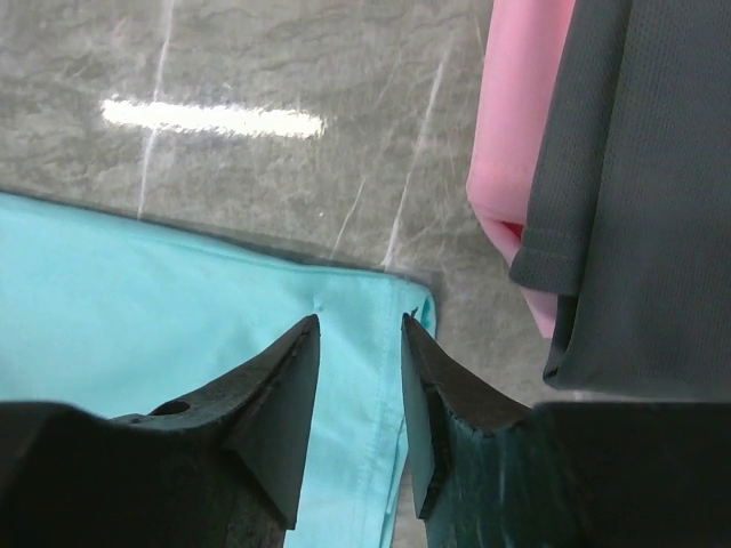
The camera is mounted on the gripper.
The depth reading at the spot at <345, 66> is 17.7 cm.
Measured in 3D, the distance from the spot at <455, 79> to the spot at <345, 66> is 4.3 cm.
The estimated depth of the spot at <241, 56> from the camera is 18.1 cm.
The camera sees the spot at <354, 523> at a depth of 25.2 cm.
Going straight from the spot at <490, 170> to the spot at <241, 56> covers 11.0 cm.
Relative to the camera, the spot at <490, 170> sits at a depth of 16.1 cm.
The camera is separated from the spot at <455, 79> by 17.3 cm.
